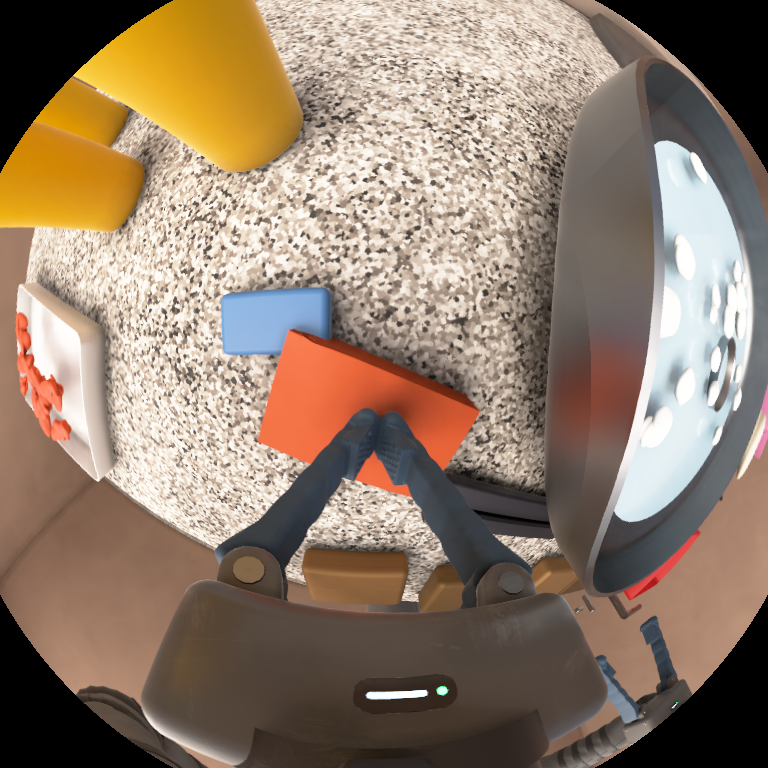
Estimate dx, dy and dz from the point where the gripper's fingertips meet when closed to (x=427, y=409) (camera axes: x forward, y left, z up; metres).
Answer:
(0.015, -0.036, 0.012)

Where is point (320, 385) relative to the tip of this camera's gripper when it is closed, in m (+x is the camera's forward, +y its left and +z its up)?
(0.007, 0.039, 0.030)

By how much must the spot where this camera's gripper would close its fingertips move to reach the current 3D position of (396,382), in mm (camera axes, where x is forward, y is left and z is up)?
(7, -13, 32)

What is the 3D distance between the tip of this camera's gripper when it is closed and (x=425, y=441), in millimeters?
45

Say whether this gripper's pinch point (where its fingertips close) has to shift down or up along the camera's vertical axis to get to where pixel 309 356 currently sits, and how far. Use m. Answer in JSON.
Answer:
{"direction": "up", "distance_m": 0.050}

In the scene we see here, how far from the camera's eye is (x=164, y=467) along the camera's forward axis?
243 mm

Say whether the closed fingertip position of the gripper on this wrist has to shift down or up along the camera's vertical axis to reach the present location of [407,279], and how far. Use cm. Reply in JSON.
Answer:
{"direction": "up", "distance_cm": 11.2}

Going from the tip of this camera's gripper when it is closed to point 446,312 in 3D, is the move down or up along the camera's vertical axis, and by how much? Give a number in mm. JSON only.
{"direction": "up", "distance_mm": 88}

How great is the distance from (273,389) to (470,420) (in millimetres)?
149

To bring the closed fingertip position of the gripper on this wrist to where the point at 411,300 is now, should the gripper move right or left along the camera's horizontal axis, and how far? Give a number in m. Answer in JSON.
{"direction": "right", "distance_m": 0.026}

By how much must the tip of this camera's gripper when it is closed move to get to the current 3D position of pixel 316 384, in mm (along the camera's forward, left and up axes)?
(6, 42, 31)

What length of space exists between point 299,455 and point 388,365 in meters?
0.10

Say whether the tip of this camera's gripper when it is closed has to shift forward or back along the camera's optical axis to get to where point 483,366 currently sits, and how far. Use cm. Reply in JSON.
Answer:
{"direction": "forward", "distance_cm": 4.4}

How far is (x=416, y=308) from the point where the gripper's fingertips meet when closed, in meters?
0.10

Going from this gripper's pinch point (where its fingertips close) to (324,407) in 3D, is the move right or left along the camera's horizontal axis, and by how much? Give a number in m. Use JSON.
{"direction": "left", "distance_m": 0.038}

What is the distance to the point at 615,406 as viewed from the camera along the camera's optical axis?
0.08 m

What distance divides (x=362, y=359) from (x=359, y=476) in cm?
9.6

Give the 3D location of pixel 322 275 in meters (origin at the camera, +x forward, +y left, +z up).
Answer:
(0.190, 0.048, 0.084)

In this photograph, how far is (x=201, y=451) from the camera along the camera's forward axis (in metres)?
0.23

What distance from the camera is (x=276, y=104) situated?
94 mm
